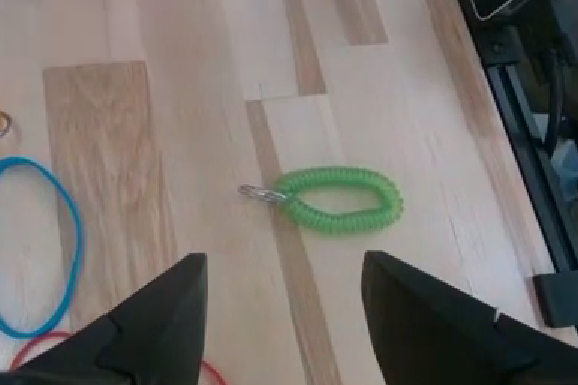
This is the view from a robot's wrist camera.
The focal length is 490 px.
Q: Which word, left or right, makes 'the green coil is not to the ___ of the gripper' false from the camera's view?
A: Right
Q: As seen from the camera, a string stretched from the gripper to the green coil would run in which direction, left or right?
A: Right
